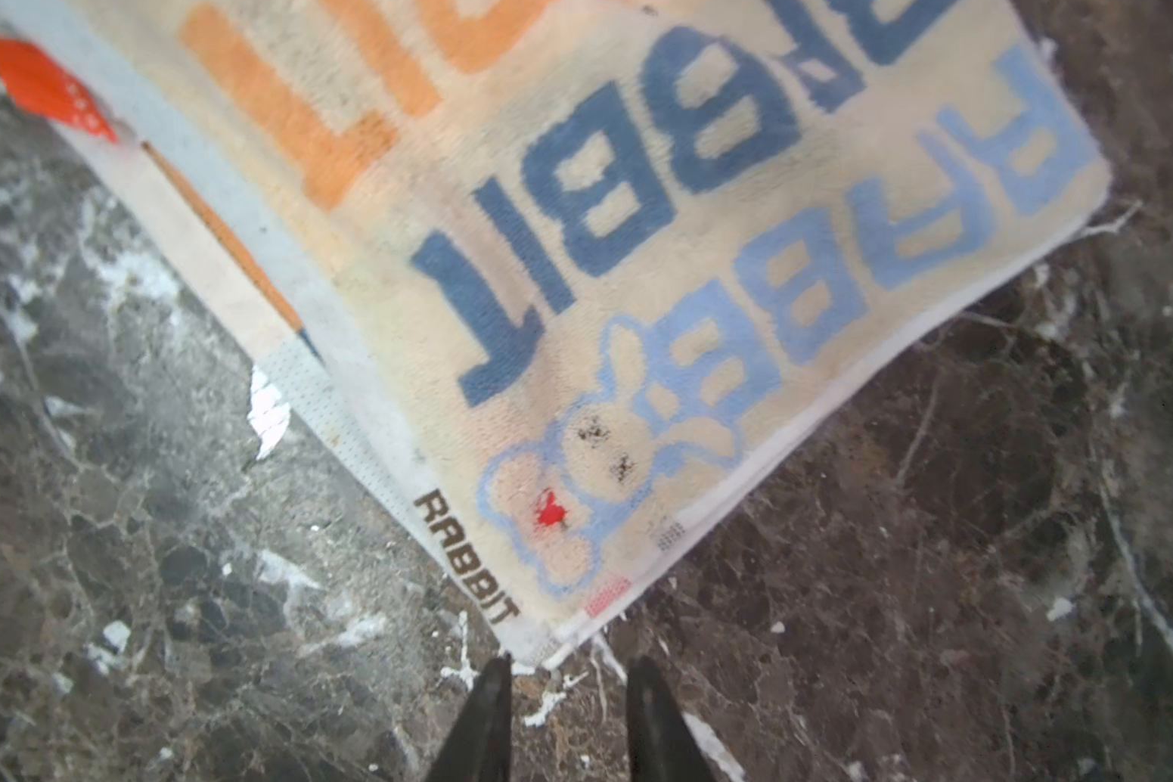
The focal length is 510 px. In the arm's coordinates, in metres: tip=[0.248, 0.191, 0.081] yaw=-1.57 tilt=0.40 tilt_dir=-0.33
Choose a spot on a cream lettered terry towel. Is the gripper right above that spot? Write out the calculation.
Cream lettered terry towel: pixel (609, 188)
Where the gripper would land: (535, 549)
Error right in the image ≈ 0.022 m
Error up in the image ≈ 0.101 m
Image right, in the arm's axes = (cos(yaw), sin(yaw)) = (cos(-1.57), sin(-1.57)) = (0.001, -1.000)
Image up, in the arm's axes = (-sin(yaw), cos(yaw)) = (1.000, 0.001)
Move = error right * image right + error up * image up = 0.022 * (0.001, -1.000) + 0.101 * (1.000, 0.001) = (0.101, -0.022) m
New position = tip + move = (0.248, 0.191) + (0.101, -0.022) = (0.349, 0.169) m
Length of the move = sqrt(0.101^2 + (-0.022)^2) = 0.103 m
Lined up (within 0.02 m)? 0.103 >= 0.02, so no
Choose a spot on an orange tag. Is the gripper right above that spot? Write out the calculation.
Orange tag: pixel (45, 90)
Where the gripper would land: (535, 549)
Error right in the image ≈ -0.120 m
Error up in the image ≈ 0.117 m
Image right, in the arm's axes = (cos(yaw), sin(yaw)) = (cos(-1.57), sin(-1.57)) = (0.001, -1.000)
Image up, in the arm's axes = (-sin(yaw), cos(yaw)) = (1.000, 0.001)
Move = error right * image right + error up * image up = -0.120 * (0.001, -1.000) + 0.117 * (1.000, 0.001) = (0.117, 0.120) m
New position = tip + move = (0.248, 0.191) + (0.117, 0.120) = (0.365, 0.311) m
Length of the move = sqrt(0.117^2 + 0.120^2) = 0.168 m
Lined up (within 0.02 m)? 0.168 >= 0.02, so no
